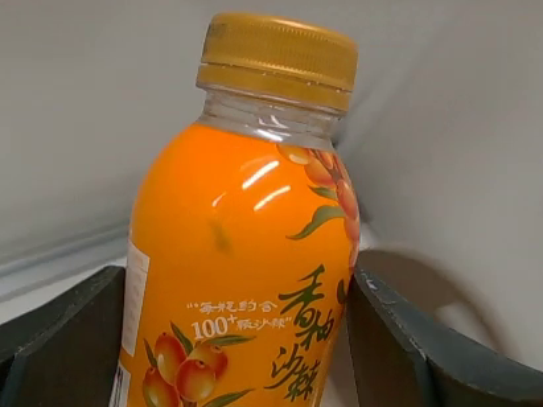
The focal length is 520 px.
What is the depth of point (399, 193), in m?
0.815
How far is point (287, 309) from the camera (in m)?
0.122
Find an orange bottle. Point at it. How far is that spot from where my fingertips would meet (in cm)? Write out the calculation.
Where the fingertips would meet: at (235, 280), depth ≈ 14.9 cm
Orange bottle: at (245, 230), depth ≈ 11.7 cm
Ahead = object depth − fingertip depth = 11.7 − 14.9 = -3.2 cm
Right of the fingertips ≈ 0.3 cm
Down from the fingertips ≈ -1.5 cm
Total distance = √(ahead² + right² + down²) = √((-3.2)² + 0.3² + (-1.5)²) = 3.5 cm
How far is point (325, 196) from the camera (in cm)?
12.6
